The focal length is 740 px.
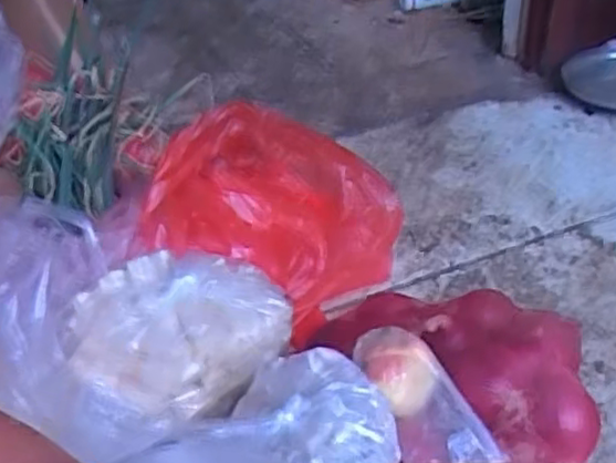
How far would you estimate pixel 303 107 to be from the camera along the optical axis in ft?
4.654

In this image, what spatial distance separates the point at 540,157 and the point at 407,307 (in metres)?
0.464

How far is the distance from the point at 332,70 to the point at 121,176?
2.123 feet

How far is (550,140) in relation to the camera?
48.22 inches

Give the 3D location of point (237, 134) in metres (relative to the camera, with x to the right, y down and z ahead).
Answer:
(-0.101, -0.138, 1.059)

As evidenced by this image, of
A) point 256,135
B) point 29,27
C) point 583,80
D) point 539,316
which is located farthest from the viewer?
point 583,80

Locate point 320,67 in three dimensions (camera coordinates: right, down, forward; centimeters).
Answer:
(2.5, -33.7, 152.6)

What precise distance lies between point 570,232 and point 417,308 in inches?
12.96

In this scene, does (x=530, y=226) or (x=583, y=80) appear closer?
(x=530, y=226)

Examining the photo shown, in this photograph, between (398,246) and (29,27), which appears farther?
(398,246)

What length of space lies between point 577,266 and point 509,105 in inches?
16.55

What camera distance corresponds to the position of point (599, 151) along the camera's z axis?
3.939 feet

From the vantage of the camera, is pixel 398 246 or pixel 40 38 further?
pixel 398 246

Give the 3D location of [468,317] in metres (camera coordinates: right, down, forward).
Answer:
(0.179, 0.096, 0.831)

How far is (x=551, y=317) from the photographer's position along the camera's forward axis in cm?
86.3

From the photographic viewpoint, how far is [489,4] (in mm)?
1539

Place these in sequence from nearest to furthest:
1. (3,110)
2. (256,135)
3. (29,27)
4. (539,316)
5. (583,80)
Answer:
1. (3,110)
2. (539,316)
3. (29,27)
4. (256,135)
5. (583,80)

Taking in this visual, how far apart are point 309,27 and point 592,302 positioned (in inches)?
35.86

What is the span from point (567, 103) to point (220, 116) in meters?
0.640

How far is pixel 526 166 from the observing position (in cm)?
119.7

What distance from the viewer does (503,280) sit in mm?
1021

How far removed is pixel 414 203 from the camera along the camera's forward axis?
1.150 meters

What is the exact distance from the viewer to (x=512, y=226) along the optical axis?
1.086 metres
